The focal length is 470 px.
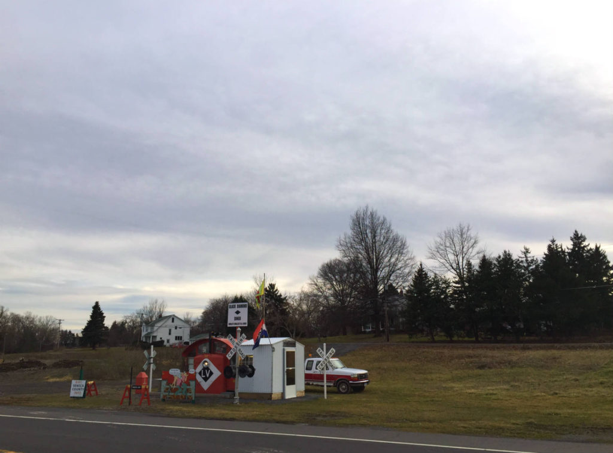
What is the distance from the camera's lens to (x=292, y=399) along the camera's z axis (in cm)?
2097

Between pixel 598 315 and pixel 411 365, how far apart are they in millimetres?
23718

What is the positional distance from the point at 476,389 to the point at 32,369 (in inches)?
1686

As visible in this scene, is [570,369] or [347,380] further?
[570,369]

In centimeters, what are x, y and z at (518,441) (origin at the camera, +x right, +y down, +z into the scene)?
(492, 499, 1083)

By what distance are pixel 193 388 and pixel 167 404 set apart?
1177 mm

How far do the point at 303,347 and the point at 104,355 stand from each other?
4843 cm

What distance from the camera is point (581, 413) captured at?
15336 mm

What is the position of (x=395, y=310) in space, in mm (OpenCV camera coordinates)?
(15097, 14239, 78812)

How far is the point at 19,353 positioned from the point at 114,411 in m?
75.8

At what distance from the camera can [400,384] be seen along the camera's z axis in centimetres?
2944

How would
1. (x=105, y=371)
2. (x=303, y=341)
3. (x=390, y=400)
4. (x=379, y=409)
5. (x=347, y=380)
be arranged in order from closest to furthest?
(x=379, y=409) < (x=390, y=400) < (x=347, y=380) < (x=105, y=371) < (x=303, y=341)

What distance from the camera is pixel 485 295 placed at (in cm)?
4953

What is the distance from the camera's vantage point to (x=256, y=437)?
36.3 ft

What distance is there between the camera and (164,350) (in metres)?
50.2

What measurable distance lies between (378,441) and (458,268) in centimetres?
5604

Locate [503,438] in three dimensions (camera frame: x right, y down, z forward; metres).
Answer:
(4.76, 5.13, 11.32)

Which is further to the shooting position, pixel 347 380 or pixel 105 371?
pixel 105 371

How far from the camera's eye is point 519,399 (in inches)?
796

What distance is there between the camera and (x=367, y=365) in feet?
135

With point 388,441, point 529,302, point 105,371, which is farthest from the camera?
point 529,302

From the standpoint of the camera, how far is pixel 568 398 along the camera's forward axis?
65.0 feet

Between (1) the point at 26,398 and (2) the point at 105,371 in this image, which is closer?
(1) the point at 26,398
